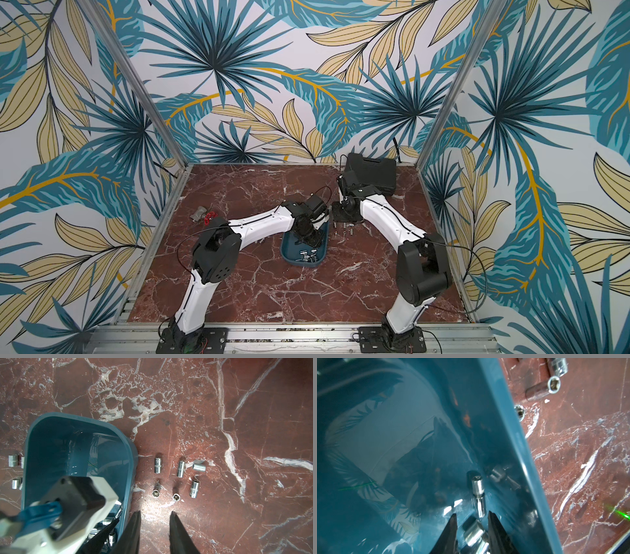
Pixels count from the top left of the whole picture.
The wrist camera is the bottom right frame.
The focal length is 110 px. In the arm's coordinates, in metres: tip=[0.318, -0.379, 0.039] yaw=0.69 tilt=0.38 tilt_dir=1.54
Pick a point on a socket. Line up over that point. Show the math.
Socket: pixel (473, 532)
Spot straight below the gripper: (469, 505)
Offset right in the image: about 0.001 m
Offset up in the image: about -0.022 m
Image right, in the arm's axes = (cos(yaw), sin(yaw)) = (cos(0.69), sin(0.69)) = (0.771, 0.637)
Image up, in the arm's axes = (-sin(yaw), cos(yaw)) = (-0.637, 0.771)
Move = offset right * image right + offset up * image up = 0.001 * (0.771, 0.637) + (-0.022) * (-0.637, 0.771) = (0.015, -0.016) m
Goal = tip + move = (0.318, -0.379) + (0.015, -0.016) = (0.333, -0.395) m
Distance to move = sqrt(0.015^2 + (-0.016)^2) = 0.022 m
Lined up already (within 0.02 m)? 0.022 >= 0.02, so no
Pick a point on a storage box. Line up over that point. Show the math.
Storage box: pixel (503, 414)
Spot straight below the gripper: (469, 505)
Offset right in the image: about -0.002 m
Offset up in the image: about 0.073 m
Image right, in the arm's axes = (cos(yaw), sin(yaw)) = (cos(0.69), sin(0.69)) = (0.771, 0.637)
Image up, in the arm's axes = (-sin(yaw), cos(yaw)) = (-0.637, 0.771)
Move = offset right * image right + offset up * image up = -0.002 * (0.771, 0.637) + 0.073 * (-0.637, 0.771) = (-0.048, 0.055) m
Goal = tip + move = (0.318, -0.379) + (-0.048, 0.055) = (0.270, -0.324) m
Distance to move = sqrt((-0.048)^2 + 0.055^2) = 0.073 m
Lined up already (within 0.02 m)? 0.073 >= 0.02, so no
